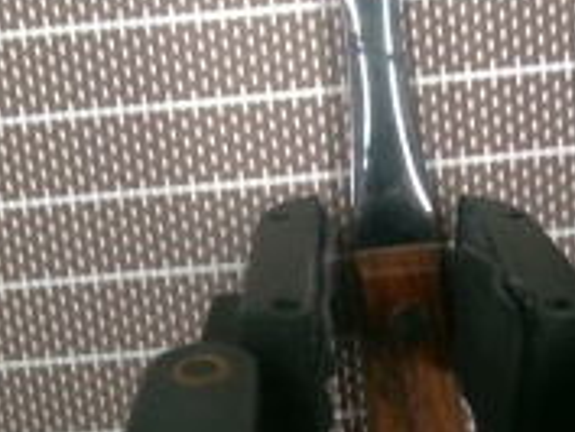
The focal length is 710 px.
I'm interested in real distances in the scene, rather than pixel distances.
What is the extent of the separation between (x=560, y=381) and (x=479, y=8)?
0.061 metres

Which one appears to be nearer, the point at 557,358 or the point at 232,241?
the point at 557,358

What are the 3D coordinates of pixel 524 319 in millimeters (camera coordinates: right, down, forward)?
(23, 10, 68)

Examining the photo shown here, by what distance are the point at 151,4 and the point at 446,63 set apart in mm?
46

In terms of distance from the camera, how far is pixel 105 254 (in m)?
0.114

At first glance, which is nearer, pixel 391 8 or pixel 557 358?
pixel 557 358

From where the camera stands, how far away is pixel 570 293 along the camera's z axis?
0.070 m

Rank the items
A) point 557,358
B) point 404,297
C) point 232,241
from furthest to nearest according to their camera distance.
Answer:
point 232,241 > point 404,297 > point 557,358

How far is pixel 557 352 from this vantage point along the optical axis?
67 millimetres

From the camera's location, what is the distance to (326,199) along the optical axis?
0.357 ft

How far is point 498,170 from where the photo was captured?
110 mm

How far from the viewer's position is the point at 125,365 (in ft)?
0.386

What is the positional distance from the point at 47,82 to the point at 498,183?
72mm

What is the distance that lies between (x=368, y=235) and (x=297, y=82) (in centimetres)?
2.9

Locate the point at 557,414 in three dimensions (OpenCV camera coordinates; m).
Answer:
(0.027, 0.020, 0.068)

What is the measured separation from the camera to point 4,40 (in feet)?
0.357

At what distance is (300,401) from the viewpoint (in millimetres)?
67

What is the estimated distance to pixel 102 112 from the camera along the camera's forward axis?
0.362ft

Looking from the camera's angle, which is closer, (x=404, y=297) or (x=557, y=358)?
(x=557, y=358)

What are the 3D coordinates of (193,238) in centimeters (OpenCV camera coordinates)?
(-1.5, 0.4, 11.4)

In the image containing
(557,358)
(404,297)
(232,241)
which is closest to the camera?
(557,358)

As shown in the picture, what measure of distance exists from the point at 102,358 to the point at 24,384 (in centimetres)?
1.4
